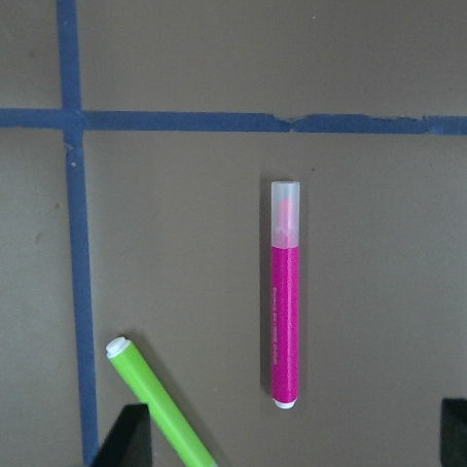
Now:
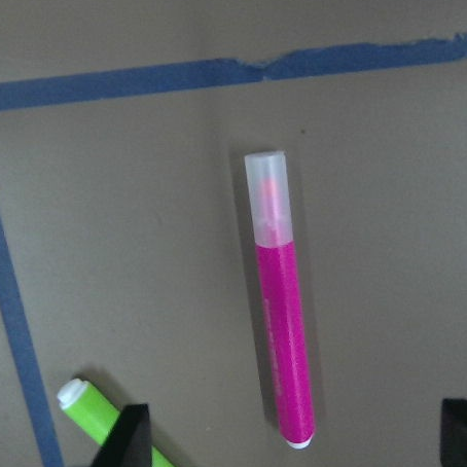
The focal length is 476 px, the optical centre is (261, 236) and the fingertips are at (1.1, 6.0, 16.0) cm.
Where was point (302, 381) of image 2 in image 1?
[293, 355]
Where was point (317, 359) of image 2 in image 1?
[305, 340]
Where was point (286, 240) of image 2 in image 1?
[294, 244]
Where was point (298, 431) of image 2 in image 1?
[286, 394]
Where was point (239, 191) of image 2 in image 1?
[263, 206]
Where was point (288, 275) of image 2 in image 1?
[292, 270]
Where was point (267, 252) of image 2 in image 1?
[279, 252]
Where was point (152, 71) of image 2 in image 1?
[215, 116]
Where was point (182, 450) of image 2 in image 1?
[194, 407]
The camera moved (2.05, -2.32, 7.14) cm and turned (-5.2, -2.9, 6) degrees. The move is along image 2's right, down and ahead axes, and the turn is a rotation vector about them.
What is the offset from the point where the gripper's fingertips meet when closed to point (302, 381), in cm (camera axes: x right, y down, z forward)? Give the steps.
Match in image 1: (293, 355)
Lens distortion: small
Without the rotation = (293, 355) rotated by (5.2, 2.9, -6) degrees = (326, 305)
Disparity in y = 305 - 381 = -76 px
Pixels from centre = 305 - 236 = 69 px
Depth = (focal length * move down - pixels from centre * move ahead) / disparity = (476 * (-2.32) - 69 * 7.14) / (-76) = (-1104.32 - 492.66) / (-76) = -1596.98 / (-76) = 21.0 cm
Right of the camera = (x - centre x) * depth / focal length = (302 - 261) * 21.0 / 476 = 1.8 cm
Down from the camera = (y - centre y) * depth / focal length = (381 - 236) * 21.0 / 476 = 6.4 cm
Offset = (right, down, depth) - fingertips = (1.8, 6.4, 21.0) - (1.1, 6.0, 16.0) = (0.7, 0.4, 5.0) cm
Would closing now pinch that exact spot? no
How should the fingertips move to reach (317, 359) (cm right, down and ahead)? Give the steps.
Match in image 1: (305, 340)
Lens distortion: small
Without the rotation = (305, 340) rotated by (5.2, 2.9, -6) degrees = (337, 290)
Disparity in y = 290 - 359 = -69 px
Pixels from centre = 290 - 236 = 54 px
Depth = (focal length * move down - pixels from centre * move ahead) / disparity = (476 * (-2.32) - 54 * 7.14) / (-69) = (-1104.32 - 385.56) / (-69) = -1489.88 / (-69) = 21.6 cm
Right of the camera = (x - centre x) * depth / focal length = (317 - 261) * 21.6 / 476 = 2.5 cm
Down from the camera = (y - centre y) * depth / focal length = (359 - 236) * 21.6 / 476 = 5.6 cm
Offset = (right, down, depth) - fingertips = (2.5, 5.6, 21.6) - (1.1, 6.0, 16.0) = (1.4, -0.4, 5.6) cm
Would closing now pinch that exact spot? no
